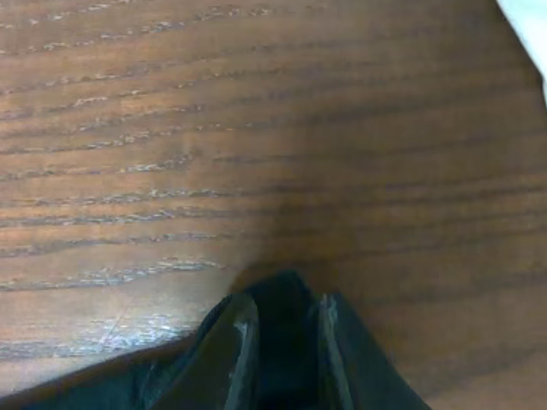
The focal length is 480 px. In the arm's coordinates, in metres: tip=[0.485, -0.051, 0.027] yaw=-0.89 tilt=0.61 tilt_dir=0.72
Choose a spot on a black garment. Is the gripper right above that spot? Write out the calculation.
Black garment: at (283, 364)
Spot straight below the gripper: (289, 308)
Gap right in the picture ~ -0.001 m
Gap up in the picture ~ -0.014 m
Picture right, in the arm's axes = (cos(yaw), sin(yaw)) = (cos(-0.89), sin(-0.89)) = (0.629, -0.777)
Picture up, in the arm's axes = (-sin(yaw), cos(yaw)) = (0.777, 0.629)
Move = gap right * picture right + gap up * picture up = -0.001 * (0.629, -0.777) + (-0.014) * (0.777, 0.629) = (-0.012, -0.008) m
Goal = tip + move = (0.485, -0.051) + (-0.012, -0.008) = (0.473, -0.059) m
Distance to move = sqrt((-0.012)**2 + (-0.008)**2) = 0.014 m
Lined up (within 0.02 m)? 0.014 < 0.02, so yes
